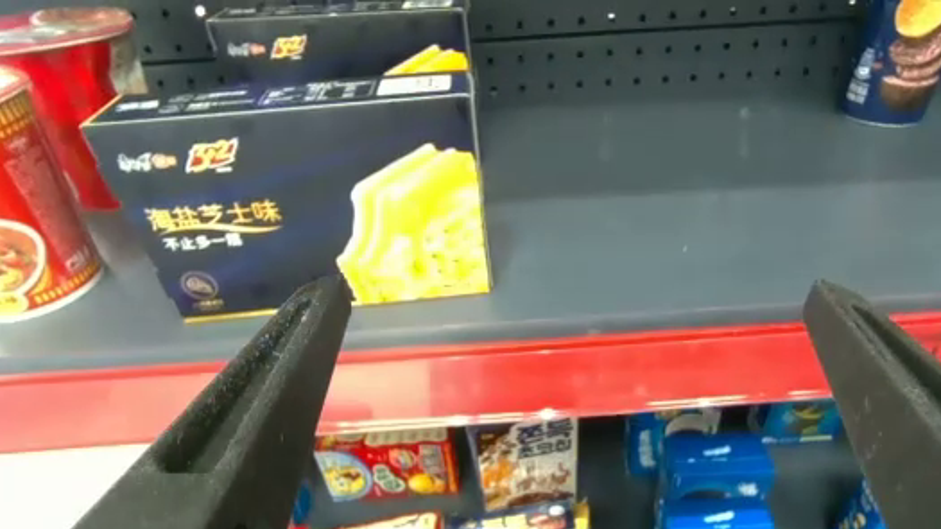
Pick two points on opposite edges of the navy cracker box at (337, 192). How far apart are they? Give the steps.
Actual span ≈ 15.8 cm
Endpoints: (123, 210), (479, 181)
Span in pixels = √((479 − 123)² + (210 − 181)²) = 357 px
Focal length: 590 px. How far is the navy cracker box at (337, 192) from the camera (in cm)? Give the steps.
Depth = focal length × actual span ÷ span in pixels = 590 × 15.8 ÷ 357 = 26.1 cm
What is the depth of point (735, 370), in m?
0.295
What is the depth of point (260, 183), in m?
0.254
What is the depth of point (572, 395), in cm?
29.5
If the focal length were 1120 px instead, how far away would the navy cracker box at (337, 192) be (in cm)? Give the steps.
Depth = focal length × actual span ÷ span in pixels = 1120 × 15.8 ÷ 357 = 49.6 cm
